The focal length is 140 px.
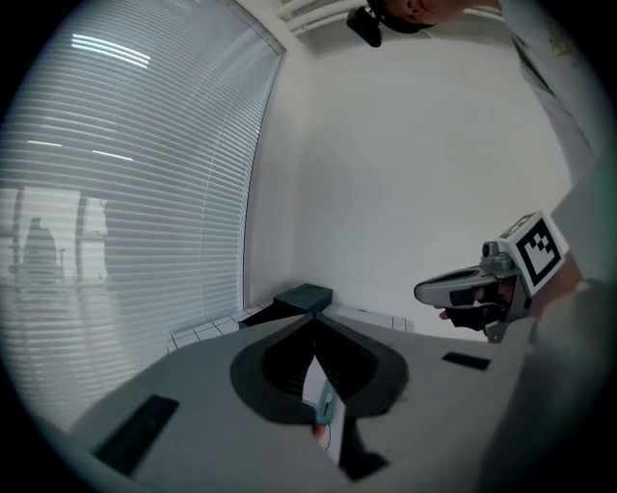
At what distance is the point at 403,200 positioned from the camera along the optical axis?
1.674ft

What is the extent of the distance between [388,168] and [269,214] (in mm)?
549

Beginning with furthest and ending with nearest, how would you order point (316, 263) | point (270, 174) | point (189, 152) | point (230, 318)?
point (316, 263) > point (270, 174) > point (230, 318) > point (189, 152)

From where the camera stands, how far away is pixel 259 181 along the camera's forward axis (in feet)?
1.777

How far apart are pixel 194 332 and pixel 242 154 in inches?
24.63

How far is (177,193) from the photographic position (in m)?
0.314

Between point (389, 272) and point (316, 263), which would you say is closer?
point (389, 272)

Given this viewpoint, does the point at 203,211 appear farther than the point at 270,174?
No

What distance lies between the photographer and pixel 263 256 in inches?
23.08

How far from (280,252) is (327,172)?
45.4 centimetres

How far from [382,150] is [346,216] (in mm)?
347

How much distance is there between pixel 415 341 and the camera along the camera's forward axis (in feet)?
0.173

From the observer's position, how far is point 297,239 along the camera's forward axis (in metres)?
0.742

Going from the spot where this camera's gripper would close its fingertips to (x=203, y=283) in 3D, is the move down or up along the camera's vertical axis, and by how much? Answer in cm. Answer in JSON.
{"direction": "down", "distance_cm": 6.8}

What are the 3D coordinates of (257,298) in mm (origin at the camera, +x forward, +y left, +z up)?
(561, 215, -217)

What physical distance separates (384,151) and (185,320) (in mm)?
981

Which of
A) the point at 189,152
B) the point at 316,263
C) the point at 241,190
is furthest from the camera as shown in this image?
the point at 316,263

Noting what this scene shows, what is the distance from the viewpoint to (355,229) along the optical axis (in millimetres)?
605

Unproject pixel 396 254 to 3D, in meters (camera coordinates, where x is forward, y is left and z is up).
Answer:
(0.522, -0.340, -0.036)

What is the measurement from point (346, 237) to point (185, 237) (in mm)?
589

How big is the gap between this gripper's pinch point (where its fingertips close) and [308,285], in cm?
59.0

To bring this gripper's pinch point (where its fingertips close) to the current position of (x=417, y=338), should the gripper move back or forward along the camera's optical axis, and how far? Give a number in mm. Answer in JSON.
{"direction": "back", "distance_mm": 56}

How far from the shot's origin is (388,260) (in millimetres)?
537

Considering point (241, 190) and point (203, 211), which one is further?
point (241, 190)

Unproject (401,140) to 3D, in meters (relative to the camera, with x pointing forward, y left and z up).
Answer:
(0.501, -0.408, 0.472)

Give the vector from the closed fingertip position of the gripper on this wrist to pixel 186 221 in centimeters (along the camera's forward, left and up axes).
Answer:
(23.6, 36.7, 12.2)

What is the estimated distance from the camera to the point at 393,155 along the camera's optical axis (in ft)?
1.714
